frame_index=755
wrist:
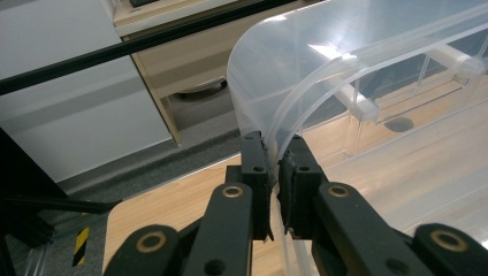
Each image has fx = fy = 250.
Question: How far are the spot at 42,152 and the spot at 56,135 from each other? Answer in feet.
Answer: 0.4

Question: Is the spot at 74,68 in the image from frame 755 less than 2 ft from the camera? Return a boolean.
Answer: false

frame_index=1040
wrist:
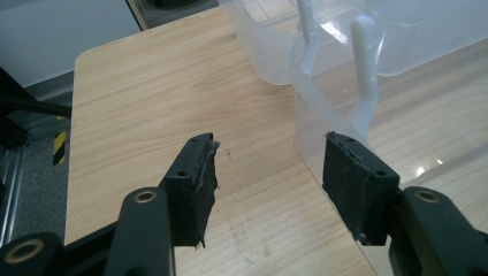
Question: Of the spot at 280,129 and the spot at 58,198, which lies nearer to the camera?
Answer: spot at 280,129

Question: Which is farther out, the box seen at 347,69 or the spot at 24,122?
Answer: spot at 24,122

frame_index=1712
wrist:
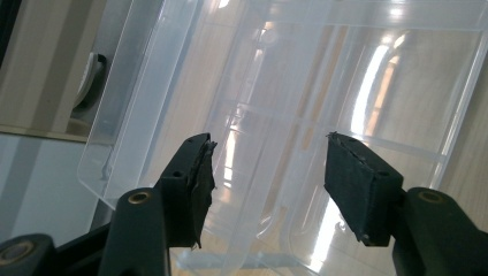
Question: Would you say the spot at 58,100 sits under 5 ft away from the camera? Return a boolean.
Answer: true

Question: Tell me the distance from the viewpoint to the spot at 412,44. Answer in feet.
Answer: 0.9

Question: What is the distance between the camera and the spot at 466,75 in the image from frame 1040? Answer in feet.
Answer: 0.9

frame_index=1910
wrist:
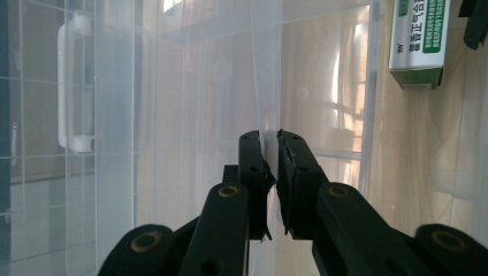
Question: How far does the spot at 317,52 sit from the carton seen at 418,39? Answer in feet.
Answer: 0.5

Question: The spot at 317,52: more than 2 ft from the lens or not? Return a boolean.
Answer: false

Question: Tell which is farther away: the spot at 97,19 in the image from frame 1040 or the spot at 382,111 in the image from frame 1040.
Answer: spot at 97,19 in the image from frame 1040

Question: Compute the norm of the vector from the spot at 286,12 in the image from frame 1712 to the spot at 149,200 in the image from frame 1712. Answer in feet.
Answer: 1.2

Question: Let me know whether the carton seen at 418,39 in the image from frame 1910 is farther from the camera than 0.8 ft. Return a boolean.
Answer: false

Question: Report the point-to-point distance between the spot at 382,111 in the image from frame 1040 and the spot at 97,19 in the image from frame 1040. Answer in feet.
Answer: 4.4

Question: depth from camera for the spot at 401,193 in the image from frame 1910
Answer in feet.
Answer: 0.8

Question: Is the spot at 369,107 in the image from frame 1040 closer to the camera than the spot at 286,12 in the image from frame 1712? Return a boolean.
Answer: true

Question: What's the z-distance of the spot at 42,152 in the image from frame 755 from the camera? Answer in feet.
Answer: 4.1

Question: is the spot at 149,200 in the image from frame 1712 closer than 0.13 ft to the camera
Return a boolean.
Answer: false

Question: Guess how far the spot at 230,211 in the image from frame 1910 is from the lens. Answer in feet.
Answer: 0.2

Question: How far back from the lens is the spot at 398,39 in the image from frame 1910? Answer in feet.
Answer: 0.5

